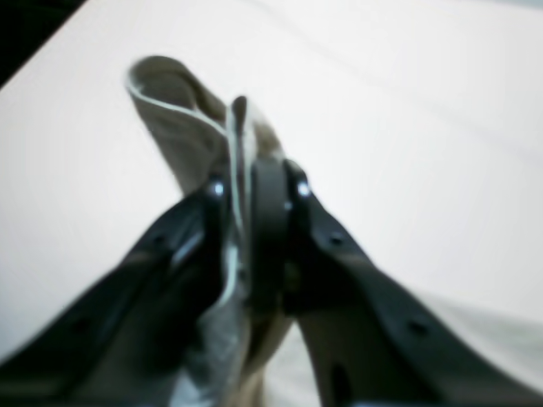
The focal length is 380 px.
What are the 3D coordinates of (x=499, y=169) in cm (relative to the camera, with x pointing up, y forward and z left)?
(2.9, 32.9, -19.2)

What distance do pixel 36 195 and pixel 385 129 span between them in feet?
0.981

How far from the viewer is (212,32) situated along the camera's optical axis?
0.432m

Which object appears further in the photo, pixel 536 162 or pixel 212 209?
pixel 536 162

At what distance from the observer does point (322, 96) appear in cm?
37.3

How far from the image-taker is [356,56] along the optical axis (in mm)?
423

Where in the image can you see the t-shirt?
(185, 127)

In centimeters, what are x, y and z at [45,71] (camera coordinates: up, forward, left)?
(13.4, 36.4, 22.9)

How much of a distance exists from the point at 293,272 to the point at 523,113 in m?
0.384

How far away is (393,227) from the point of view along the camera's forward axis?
28.1 centimetres

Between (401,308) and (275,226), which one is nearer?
(401,308)

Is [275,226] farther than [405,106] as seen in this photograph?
No

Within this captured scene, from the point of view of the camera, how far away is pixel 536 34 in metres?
0.485

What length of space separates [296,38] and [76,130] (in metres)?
0.265

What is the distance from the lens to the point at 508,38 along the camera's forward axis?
0.473 metres

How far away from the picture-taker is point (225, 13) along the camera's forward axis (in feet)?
1.515

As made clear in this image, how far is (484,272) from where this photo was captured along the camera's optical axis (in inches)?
10.35

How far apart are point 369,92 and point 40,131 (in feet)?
1.018
